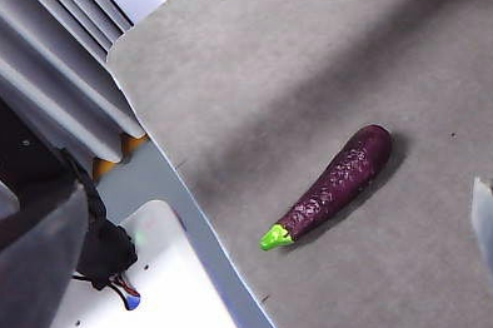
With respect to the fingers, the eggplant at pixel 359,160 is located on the right.
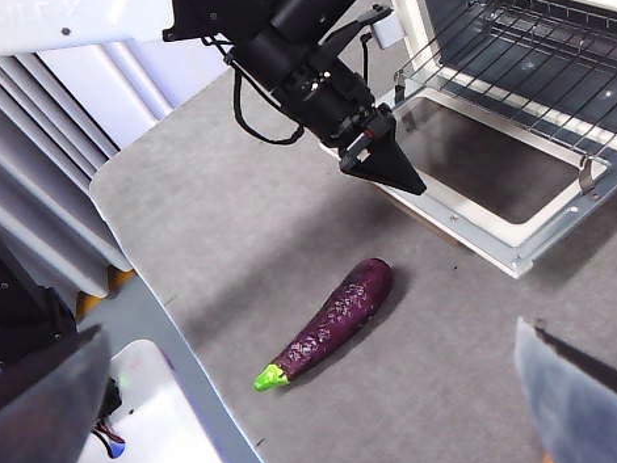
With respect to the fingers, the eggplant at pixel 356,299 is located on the right.
